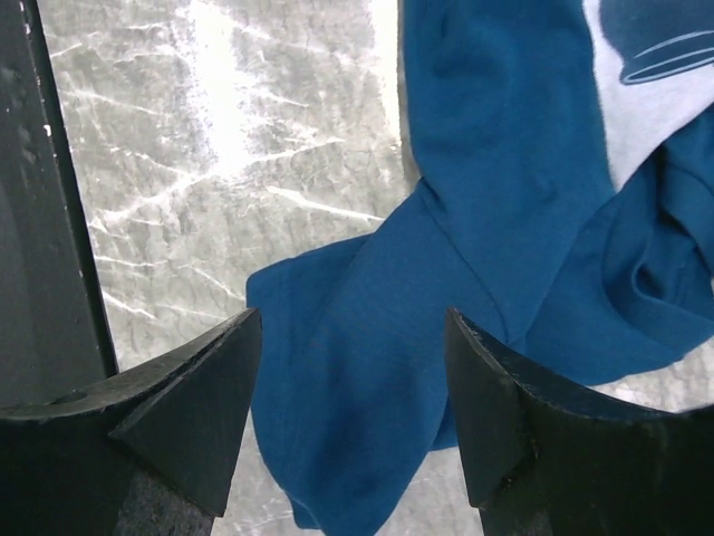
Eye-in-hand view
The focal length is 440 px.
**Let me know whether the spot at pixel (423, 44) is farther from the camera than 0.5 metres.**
No.

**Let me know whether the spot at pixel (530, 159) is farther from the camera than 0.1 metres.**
Yes.

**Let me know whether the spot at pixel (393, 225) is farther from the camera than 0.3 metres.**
No.

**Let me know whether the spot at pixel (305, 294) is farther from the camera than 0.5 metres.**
No.

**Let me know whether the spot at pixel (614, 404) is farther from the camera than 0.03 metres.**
Yes.

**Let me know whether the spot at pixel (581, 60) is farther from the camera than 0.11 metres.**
Yes.

